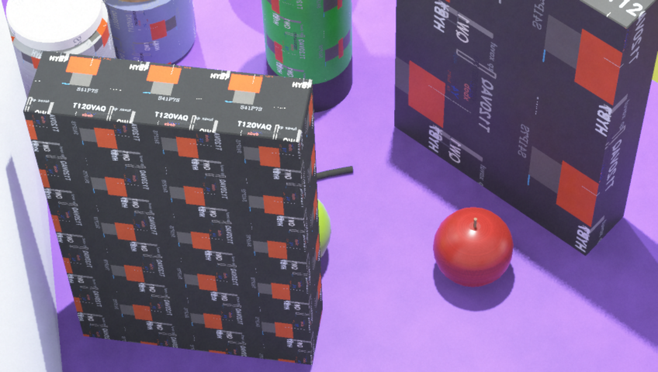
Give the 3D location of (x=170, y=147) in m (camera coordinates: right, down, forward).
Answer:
(-0.107, -0.026, 1.150)

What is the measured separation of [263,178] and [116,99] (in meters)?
0.11

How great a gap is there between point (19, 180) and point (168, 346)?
0.21m

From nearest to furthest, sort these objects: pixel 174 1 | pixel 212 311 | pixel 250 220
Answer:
pixel 250 220
pixel 212 311
pixel 174 1

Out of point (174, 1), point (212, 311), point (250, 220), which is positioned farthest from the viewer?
point (174, 1)

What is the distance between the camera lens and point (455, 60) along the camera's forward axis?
4.468 ft

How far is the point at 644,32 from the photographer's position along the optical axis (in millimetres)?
1216

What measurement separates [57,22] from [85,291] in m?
0.24

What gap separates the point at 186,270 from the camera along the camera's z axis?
127.5cm

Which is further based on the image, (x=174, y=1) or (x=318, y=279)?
(x=174, y=1)

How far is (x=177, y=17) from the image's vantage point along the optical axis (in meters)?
1.50

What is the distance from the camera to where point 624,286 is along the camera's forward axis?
1398 mm

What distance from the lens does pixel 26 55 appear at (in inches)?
56.41

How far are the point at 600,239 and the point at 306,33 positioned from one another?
299 mm

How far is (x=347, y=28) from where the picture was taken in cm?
145.0

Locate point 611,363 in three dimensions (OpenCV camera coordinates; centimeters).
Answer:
(22.4, 14.1, 135.6)

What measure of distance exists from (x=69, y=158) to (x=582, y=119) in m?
0.39

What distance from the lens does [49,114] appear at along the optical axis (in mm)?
1141

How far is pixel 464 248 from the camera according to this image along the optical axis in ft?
4.45

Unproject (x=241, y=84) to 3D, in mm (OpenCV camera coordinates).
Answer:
(-59, -69, 1151)

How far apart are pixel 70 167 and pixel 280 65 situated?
0.33 m
